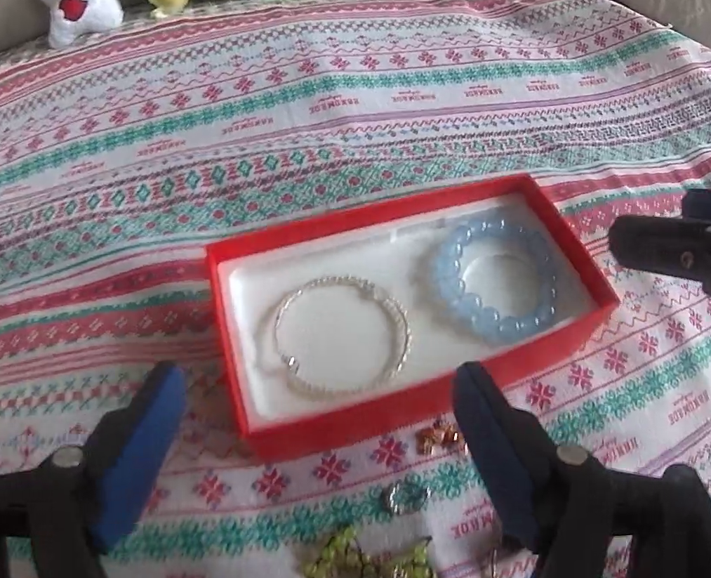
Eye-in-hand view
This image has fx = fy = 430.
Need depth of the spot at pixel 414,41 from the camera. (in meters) Approx. 0.37 meters.
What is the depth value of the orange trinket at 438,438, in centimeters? Approx. 20 centimeters.
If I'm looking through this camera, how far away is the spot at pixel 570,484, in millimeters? Approx. 70 millimeters.
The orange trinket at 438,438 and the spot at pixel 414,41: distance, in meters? Approx. 0.35 meters.
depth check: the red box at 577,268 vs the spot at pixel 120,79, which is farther The spot at pixel 120,79.
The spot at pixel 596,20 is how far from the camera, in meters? Approx. 0.37 meters.
